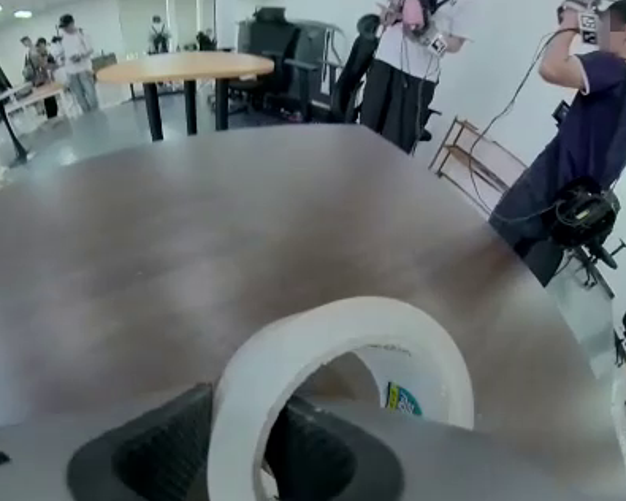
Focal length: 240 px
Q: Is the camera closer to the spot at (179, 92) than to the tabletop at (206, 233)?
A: no
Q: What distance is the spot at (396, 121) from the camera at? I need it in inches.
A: about 53.7 in
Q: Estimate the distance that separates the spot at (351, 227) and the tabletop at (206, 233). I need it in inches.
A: about 6.9 in
